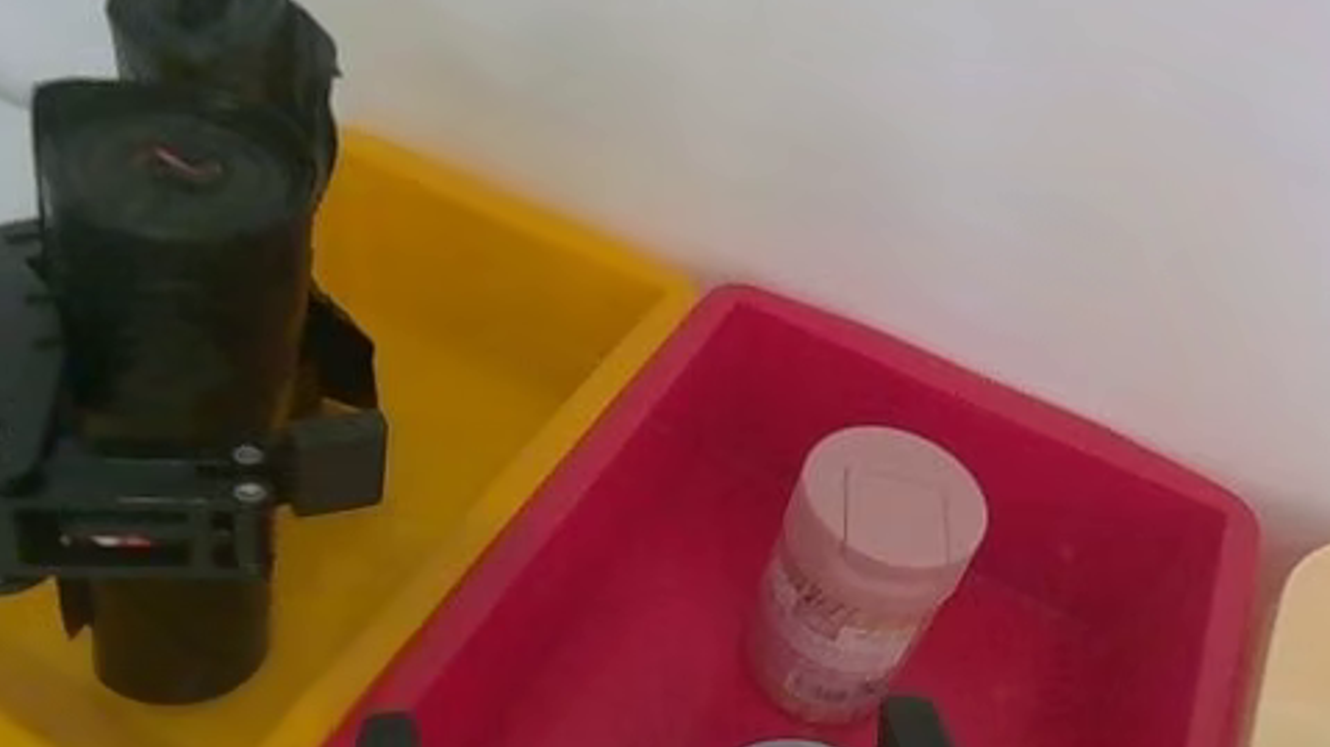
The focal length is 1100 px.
Operator: Give your best guess for how wide the pink bottle @ (864, 565) is.
a) 47 mm
b) 29 mm
c) 75 mm
Robot: a) 47 mm
Operator: What's the camera's distance to the pink bottle @ (864, 565)?
a) 276 mm
b) 191 mm
Robot: a) 276 mm
Operator: From the image, estimate how long the pink bottle @ (864, 565) really is.
a) 26 mm
b) 90 mm
c) 48 mm
Robot: b) 90 mm
